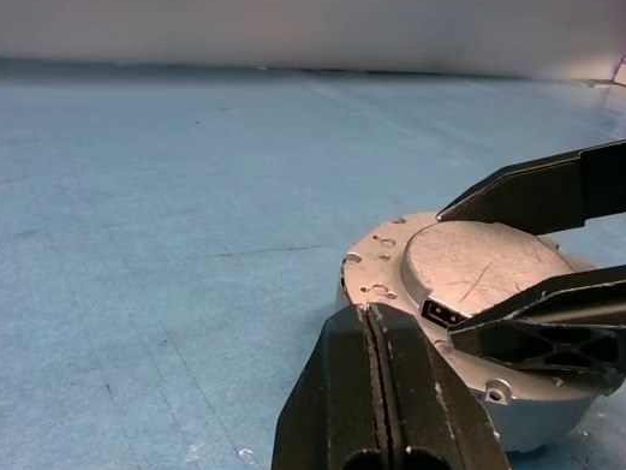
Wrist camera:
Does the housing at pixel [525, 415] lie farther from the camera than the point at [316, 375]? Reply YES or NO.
YES
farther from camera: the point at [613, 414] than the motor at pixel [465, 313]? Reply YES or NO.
YES
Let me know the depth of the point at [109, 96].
Depth: 38.6 cm.
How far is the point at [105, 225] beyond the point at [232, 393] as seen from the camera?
7.6 cm.
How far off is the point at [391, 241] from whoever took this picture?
It's roughly 16.0 cm from the lens.
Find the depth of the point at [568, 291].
10.7 cm, roughly.
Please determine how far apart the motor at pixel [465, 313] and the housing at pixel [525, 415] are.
2.9 cm or so.
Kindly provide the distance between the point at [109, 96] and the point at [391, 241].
Roughly 31.6 cm in a straight line.
